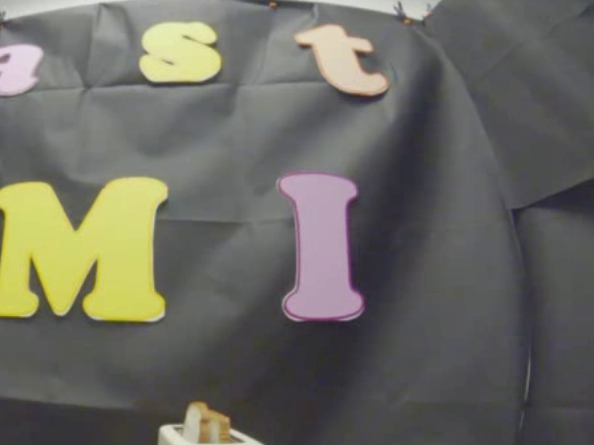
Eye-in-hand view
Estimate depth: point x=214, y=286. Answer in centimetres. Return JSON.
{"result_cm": 72.6}
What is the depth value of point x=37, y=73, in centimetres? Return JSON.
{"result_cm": 89.0}
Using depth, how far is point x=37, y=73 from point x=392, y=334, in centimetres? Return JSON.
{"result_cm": 105.5}
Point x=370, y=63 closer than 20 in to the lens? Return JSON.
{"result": false}
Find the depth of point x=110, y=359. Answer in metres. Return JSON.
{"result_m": 0.643}
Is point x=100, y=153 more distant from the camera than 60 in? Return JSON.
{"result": false}
